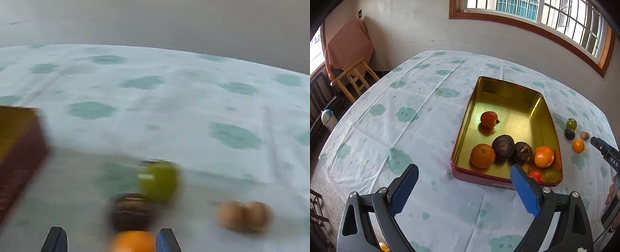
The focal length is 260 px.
Prompt: How far back from the lens is pixel (x=127, y=11)? A rough figure will do.
Response: 94 centimeters

Prompt: At what distance from the camera does the walnut at (x=239, y=216) appear? A rough figure will do.
Response: 19 centimeters

Prompt: Please verify whether the lens is less than 43 centimeters from the green fruit at (x=158, y=180). (Y/N)
Response: Y

Prompt: How far are the dark fruit at (x=132, y=212) and the walnut at (x=239, y=216) from each other? A rough figure will do.
Response: 8 centimeters

Prompt: Looking at this photo, is pixel (x=231, y=148) or the dark fruit at (x=132, y=212) farther from where the picture was taken?
Response: pixel (x=231, y=148)

Prompt: camera distance: pixel (x=189, y=102) less than pixel (x=295, y=157)? (Y/N)
Response: N

Prompt: Is pixel (x=25, y=48) at less than 120 centimeters from the camera? (Y/N)
Response: Y

